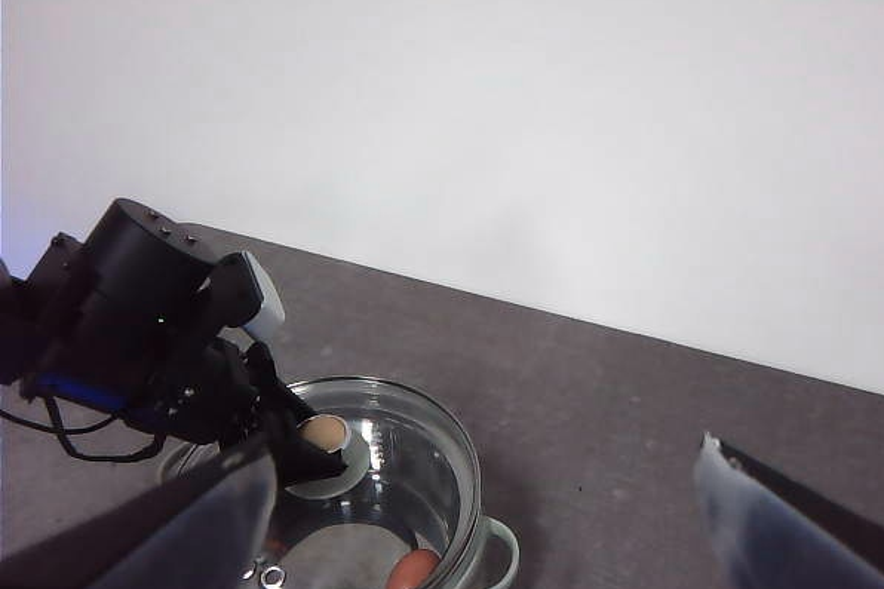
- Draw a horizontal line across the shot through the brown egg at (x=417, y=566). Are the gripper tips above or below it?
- above
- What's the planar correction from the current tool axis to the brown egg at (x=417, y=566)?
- left 53 millimetres and down 296 millimetres
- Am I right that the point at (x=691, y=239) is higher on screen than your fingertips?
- yes
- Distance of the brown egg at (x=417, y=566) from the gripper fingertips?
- 428 millimetres
